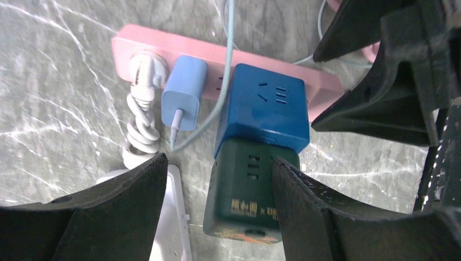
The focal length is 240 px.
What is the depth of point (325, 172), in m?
0.260
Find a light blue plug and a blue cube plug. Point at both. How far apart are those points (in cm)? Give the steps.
Light blue plug: pixel (181, 94), depth ≈ 16.8 cm
Blue cube plug: pixel (265, 119), depth ≈ 15.8 cm
Gap in the image plane ≈ 6.1 cm
Depth gap = 16.8 − 15.8 = 1.0 cm
Distance = √(gap in the image plane² + depth gap²) = √(6.1² + 1.0²) = 6.2 cm
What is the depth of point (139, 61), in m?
0.189
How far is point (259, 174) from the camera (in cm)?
14.8
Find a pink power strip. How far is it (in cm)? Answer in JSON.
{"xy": [138, 39], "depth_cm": 19.0}
